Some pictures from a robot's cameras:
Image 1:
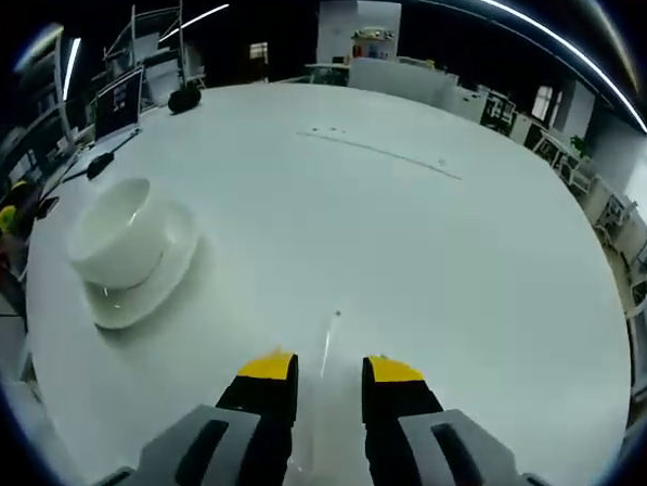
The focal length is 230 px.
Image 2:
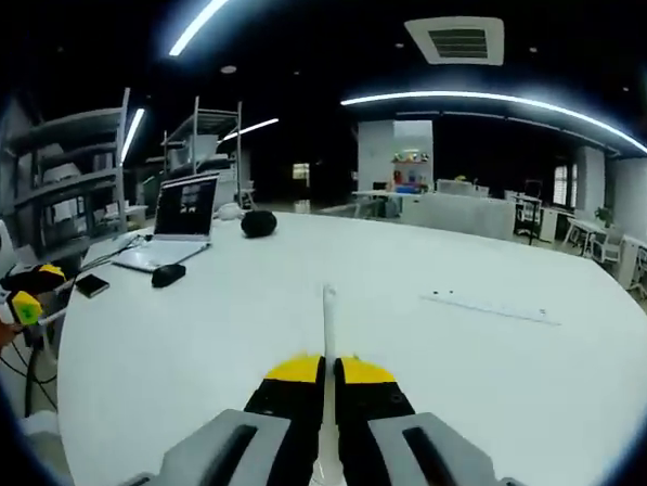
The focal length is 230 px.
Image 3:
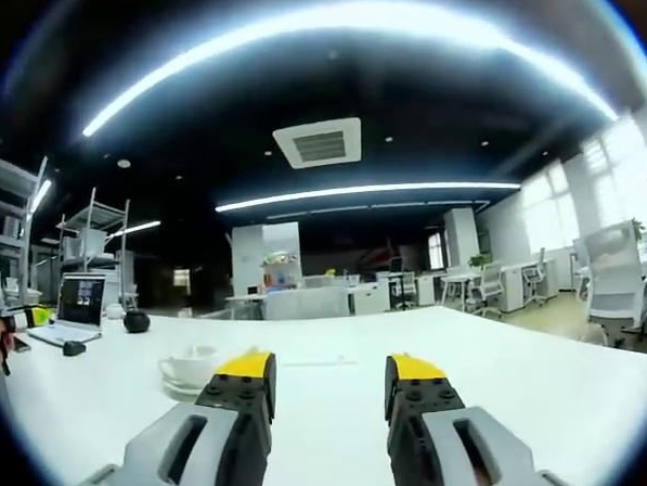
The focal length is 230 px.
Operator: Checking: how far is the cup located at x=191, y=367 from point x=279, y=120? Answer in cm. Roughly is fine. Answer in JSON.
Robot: {"result_cm": 246}
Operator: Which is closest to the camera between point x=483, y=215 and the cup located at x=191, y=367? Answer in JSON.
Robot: {"result": "cup located at x=191, y=367"}
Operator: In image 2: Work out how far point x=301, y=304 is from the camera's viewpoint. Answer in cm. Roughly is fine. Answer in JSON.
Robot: {"result_cm": 37}
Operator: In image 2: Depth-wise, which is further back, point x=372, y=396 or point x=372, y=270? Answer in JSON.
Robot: {"result": "point x=372, y=270"}
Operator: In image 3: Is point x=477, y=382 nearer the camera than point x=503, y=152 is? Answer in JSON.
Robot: {"result": true}
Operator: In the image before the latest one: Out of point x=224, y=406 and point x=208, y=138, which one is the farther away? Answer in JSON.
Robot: {"result": "point x=208, y=138"}
